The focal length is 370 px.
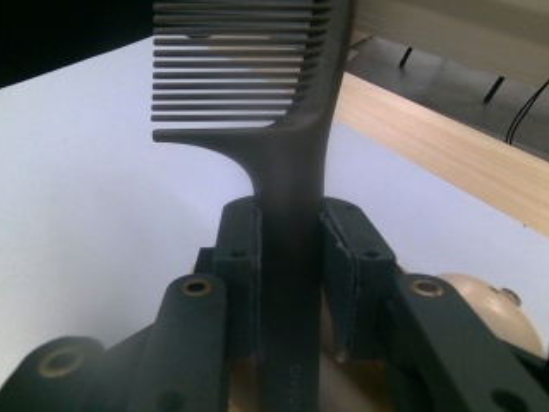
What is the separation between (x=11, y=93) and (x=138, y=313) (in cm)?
27.8

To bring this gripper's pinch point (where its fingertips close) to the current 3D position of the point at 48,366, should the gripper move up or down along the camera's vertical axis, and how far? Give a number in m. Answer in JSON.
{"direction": "down", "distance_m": 0.017}

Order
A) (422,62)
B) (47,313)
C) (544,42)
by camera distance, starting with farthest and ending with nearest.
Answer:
(422,62) → (544,42) → (47,313)

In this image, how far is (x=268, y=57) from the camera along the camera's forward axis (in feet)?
0.271

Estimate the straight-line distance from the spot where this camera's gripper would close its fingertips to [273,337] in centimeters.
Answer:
3.7

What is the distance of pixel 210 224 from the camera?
220 mm

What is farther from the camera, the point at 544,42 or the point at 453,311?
the point at 544,42

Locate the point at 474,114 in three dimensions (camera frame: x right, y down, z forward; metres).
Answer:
(0.791, -0.365, 1.516)

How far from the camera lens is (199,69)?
0.280ft

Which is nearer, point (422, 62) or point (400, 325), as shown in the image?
point (400, 325)

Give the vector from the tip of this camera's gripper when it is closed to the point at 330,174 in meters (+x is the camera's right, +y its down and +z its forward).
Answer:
(0.034, -0.027, 0.137)

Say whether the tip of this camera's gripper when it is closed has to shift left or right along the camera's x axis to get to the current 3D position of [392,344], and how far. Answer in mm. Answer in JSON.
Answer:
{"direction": "right", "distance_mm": 18}

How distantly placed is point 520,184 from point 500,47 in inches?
44.68

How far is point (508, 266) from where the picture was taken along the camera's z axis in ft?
0.656

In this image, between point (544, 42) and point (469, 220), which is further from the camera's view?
point (544, 42)

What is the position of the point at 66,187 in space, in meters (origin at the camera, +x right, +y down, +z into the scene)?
(-0.140, -0.012, 0.242)

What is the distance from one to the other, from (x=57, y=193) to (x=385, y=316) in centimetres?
23.7

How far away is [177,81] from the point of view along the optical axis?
0.086 m

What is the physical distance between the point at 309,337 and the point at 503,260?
0.538 ft

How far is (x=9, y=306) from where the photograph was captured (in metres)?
0.182

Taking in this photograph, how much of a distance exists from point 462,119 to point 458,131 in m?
1.325

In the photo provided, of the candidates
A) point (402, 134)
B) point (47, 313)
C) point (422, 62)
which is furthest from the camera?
point (422, 62)

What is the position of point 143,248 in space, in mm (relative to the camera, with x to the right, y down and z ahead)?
(-75, 24, 208)

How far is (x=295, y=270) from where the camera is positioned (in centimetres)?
8.6

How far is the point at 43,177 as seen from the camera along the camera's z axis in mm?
249

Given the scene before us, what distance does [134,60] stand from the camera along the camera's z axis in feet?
1.210

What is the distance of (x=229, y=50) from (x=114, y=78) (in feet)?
1.012
